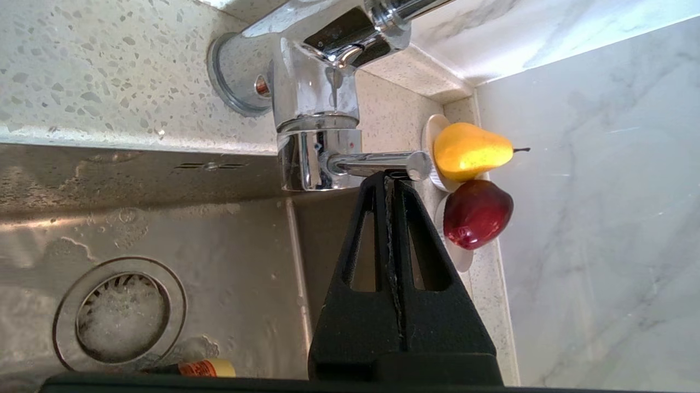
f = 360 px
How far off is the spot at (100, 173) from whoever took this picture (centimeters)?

Looks like 22.0 cm.

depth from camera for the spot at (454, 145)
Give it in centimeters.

Roughly 44.9 cm.

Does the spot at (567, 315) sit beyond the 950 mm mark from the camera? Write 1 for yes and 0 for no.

0

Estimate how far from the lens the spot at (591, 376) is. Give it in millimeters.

453 mm or so.

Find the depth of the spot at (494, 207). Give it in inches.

Close to 16.8 in.

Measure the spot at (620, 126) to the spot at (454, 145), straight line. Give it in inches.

The distance is about 7.7 in.

